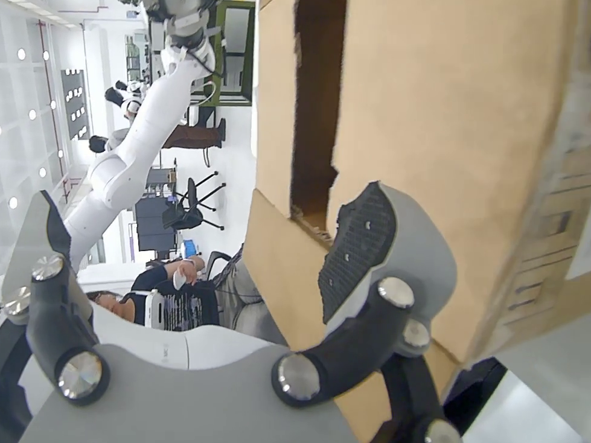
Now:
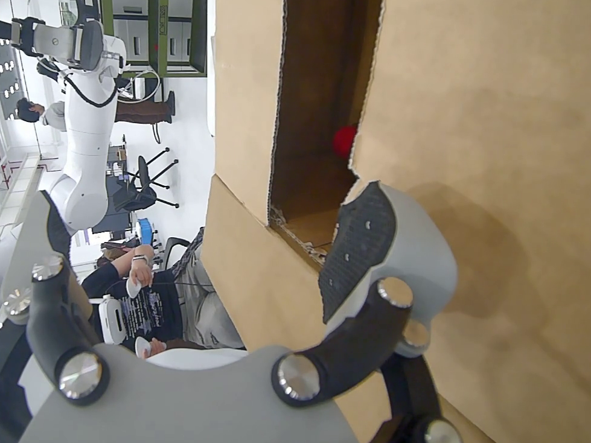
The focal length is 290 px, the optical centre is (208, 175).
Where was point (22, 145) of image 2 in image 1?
[82, 164]
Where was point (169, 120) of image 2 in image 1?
[219, 145]
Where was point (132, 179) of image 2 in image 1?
[181, 200]
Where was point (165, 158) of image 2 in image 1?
[213, 181]
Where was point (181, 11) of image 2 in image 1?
[235, 47]
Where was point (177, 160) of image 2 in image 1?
[224, 183]
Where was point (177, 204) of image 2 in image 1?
[222, 227]
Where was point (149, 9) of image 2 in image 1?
hidden
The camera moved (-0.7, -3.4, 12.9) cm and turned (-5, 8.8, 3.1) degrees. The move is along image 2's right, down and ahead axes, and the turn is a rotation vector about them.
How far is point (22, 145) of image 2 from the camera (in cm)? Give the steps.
In image 1: (82, 164)
Lens distortion: small
Corrected for the turn = (82, 164) rotated by (5, -8.8, -3.1) degrees = (23, 145)
Disparity in x = 23 - 22 = 1 px, too small to triangulate
Depth by eye: about 610.6 cm
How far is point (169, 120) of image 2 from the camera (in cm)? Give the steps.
In image 1: (219, 145)
Lens distortion: small
Corrected for the turn = (219, 145) rotated by (5, -8.8, -3.1) degrees = (172, 119)
Disparity in x = 172 - 169 = 3 px, too small to triangulate
Depth by eye: about 320.3 cm
